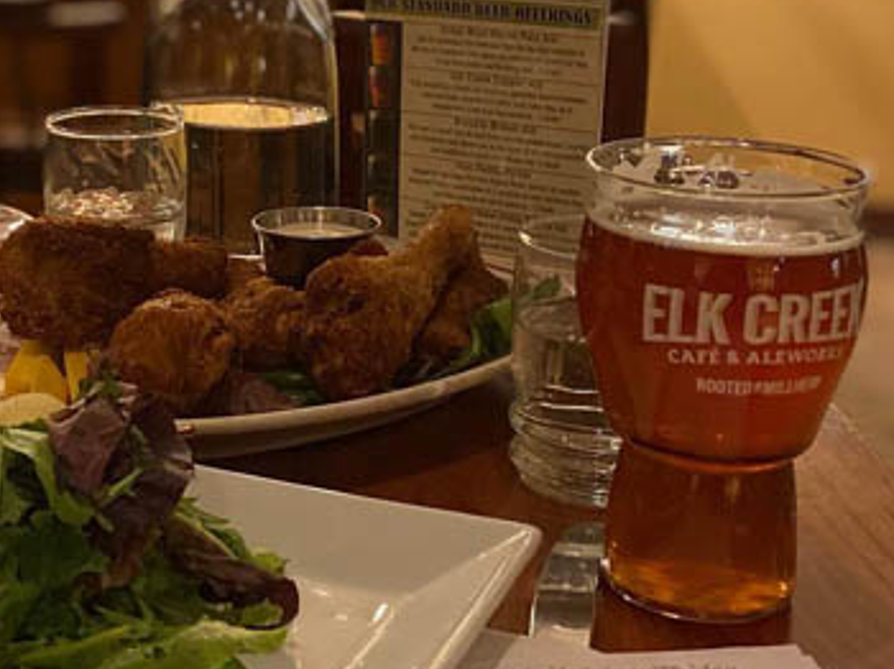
Ranking the white oval plate seen at (215, 435) and point (52, 586) by distance from the camera, which comes out farther?
A: point (52, 586)
B: the white oval plate seen at (215, 435)
B
Let me know the depth of the plate of fried wings seen at (241, 330).
A: 24.1 cm
B: 209.6 cm
C: 49.5 cm
D: 101.9 cm
D
How much is the distance from the pint glass of amber beer seen at (716, 353) to the white oval plate seen at (215, 435)?
A: 36.1 cm
B: 12.5 cm
C: 21.2 cm
C
In this picture, how far from the camera is the pint glass of amber beer seen at (716, 353)?
A: 143.1 cm
B: 86.5 cm
C: 52.3 cm
B
the depth at point (851, 593)?
A: 91.4 cm
B: 163.5 cm
C: 28.6 cm
D: 51.1 cm
A
Find the depth of point (882, 545).
A: 46.2 cm
B: 95.4 cm
C: 22.4 cm
B
Estimate depth: point (1, 453).
A: 83.4 cm
B: 878.6 cm
C: 182.8 cm
D: 400.8 cm
A
